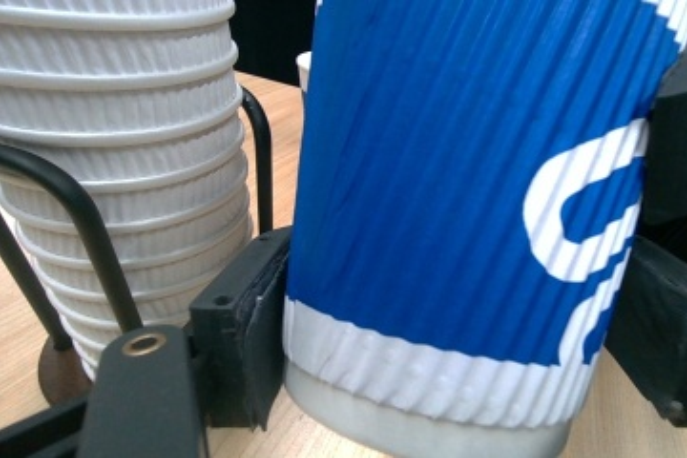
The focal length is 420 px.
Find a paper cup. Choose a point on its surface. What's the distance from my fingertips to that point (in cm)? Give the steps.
Where the fingertips would meet: at (438, 256), depth ≈ 11.4 cm
Paper cup: at (479, 100), depth ≈ 5.2 cm
Ahead = object depth − fingertip depth = 5.2 − 11.4 = -6.2 cm
Right of the fingertips ≈ 0.0 cm
Down from the fingertips ≈ -2.4 cm
Distance = √(ahead² + right² + down²) = √((-6.2)² + 0.0² + (-2.4)²) = 6.6 cm
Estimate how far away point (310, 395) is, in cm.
6.8
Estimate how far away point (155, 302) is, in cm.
14.8
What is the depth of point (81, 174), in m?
0.115
